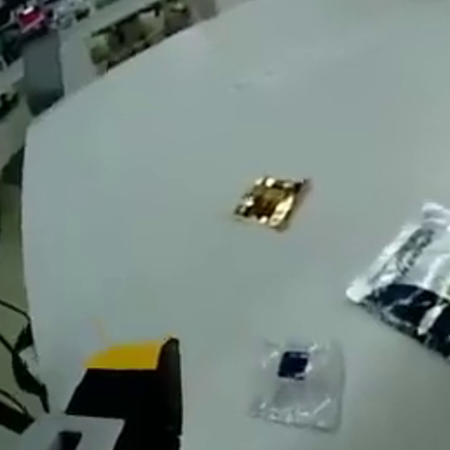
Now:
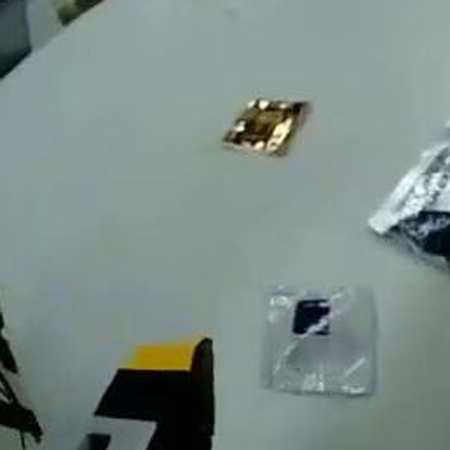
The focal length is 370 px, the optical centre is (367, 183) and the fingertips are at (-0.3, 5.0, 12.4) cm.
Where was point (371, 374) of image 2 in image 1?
[336, 413]
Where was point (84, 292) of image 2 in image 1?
[110, 329]
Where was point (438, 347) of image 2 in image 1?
[394, 398]
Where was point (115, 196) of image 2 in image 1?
[140, 251]
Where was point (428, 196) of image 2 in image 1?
[398, 271]
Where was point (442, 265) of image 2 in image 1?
[404, 331]
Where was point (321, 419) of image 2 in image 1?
[296, 448]
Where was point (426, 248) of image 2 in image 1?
[393, 316]
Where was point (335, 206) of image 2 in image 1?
[321, 277]
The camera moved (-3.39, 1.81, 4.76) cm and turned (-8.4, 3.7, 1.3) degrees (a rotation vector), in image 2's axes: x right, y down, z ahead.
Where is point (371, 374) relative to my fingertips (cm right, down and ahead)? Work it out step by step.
In image 1: (336, 413)
Lens distortion: too large to triangulate
Depth ≈ 18.0 cm
Right of the camera ≈ 0.2 cm
Down from the camera ≈ 10.3 cm
From the fingertips = (right, down, depth) − fingertips = (0.2, 10.3, 18.0) − (-0.3, 5.0, 12.4) = (0.5, 5.3, 5.6) cm
Between the fingers? no
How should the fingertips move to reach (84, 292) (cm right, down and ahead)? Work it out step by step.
In image 1: (110, 329)
Lens distortion: too large to triangulate
Depth ≈ 21.4 cm
Right of the camera ≈ -21.9 cm
Down from the camera ≈ 8.4 cm
From the fingertips = (right, down, depth) − fingertips = (-21.9, 8.4, 21.4) − (-0.3, 5.0, 12.4) = (-21.6, 3.4, 9.0) cm
Between the fingers? no
